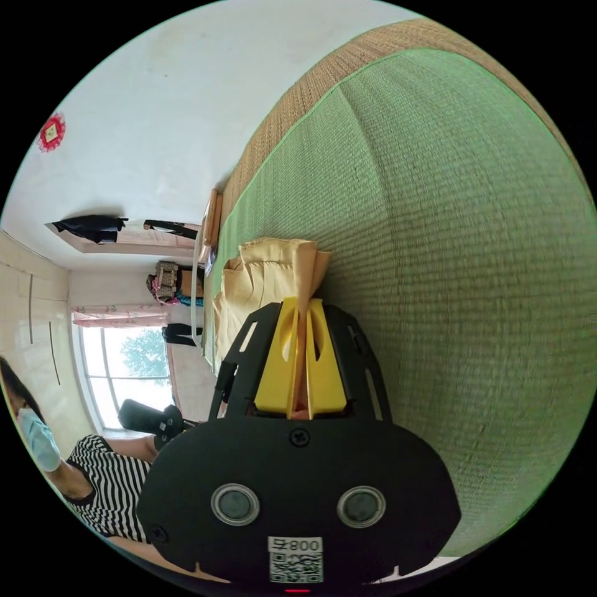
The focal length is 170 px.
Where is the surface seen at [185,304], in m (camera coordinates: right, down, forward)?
(-2.556, -0.009, 3.308)

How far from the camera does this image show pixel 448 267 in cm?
12.8

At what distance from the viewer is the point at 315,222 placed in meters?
0.286

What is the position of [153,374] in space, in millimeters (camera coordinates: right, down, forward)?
(-3627, 1687, 3152)

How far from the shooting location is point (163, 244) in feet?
7.014

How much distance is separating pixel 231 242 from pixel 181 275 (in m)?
2.845

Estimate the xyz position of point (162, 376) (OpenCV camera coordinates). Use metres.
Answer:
(-3.443, 1.762, 3.275)

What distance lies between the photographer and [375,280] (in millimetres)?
197

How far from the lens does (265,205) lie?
46.2 centimetres

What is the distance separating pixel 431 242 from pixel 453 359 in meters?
0.116

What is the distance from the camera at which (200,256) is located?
3.927ft

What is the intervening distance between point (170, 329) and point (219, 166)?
372.8cm

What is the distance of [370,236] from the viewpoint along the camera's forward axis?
19.9cm

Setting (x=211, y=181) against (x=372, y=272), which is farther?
(x=211, y=181)

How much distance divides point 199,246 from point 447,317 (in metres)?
1.682

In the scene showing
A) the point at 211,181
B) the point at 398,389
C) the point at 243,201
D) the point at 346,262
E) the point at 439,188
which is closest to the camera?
the point at 439,188

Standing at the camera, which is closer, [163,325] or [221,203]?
[221,203]

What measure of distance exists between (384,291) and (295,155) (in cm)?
39.8

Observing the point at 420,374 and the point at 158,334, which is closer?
the point at 420,374

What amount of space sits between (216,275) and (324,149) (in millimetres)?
967

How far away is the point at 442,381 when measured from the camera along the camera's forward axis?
13.1 centimetres

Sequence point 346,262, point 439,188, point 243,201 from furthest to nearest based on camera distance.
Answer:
point 243,201 > point 346,262 > point 439,188

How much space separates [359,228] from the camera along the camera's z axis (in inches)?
8.33
